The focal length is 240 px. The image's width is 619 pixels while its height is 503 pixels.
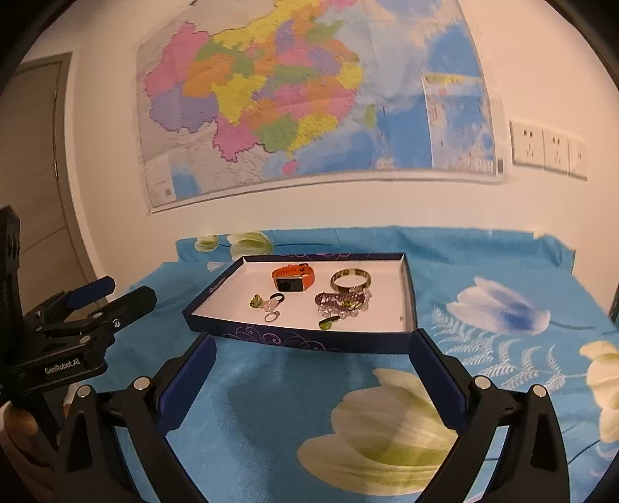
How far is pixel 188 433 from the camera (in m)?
0.16

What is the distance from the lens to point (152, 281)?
0.47m

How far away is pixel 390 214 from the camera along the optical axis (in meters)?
0.43

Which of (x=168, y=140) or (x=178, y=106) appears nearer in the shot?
(x=178, y=106)

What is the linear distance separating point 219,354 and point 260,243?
0.31 m

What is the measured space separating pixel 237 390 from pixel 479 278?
369mm

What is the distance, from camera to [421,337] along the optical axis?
0.10m

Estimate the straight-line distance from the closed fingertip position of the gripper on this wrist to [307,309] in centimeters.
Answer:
19.0

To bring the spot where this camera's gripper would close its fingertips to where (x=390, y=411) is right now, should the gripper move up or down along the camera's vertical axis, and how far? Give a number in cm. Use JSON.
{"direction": "down", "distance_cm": 8.5}

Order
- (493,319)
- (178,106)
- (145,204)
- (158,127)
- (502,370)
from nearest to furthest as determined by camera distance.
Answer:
(502,370)
(493,319)
(178,106)
(158,127)
(145,204)

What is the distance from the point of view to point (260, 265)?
44.1cm

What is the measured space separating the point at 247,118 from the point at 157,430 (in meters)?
0.53

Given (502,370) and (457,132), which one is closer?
(502,370)

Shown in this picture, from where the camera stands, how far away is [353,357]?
0.23 metres

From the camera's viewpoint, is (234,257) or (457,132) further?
(234,257)

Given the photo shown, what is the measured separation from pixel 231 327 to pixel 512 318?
1.165 ft

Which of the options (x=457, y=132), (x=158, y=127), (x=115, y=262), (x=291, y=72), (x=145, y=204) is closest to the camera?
(x=457, y=132)

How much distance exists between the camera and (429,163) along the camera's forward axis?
0.36m

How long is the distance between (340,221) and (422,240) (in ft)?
0.55

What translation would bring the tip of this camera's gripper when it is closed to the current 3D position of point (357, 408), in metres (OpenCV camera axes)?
(0.039, 0.085, 0.048)

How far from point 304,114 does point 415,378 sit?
0.46 meters

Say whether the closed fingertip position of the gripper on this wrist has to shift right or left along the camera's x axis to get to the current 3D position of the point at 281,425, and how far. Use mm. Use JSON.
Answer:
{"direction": "left", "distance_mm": 27}

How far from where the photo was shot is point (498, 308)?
0.788ft

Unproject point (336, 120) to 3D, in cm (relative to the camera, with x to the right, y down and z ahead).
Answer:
(4.7, -27.3, 37.7)

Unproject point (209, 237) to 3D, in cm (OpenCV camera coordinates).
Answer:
(-26.3, -7.8, 57.5)

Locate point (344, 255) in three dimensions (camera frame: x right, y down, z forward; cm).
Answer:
(5.5, -2.0, 39.2)

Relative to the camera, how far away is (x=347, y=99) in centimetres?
35.0
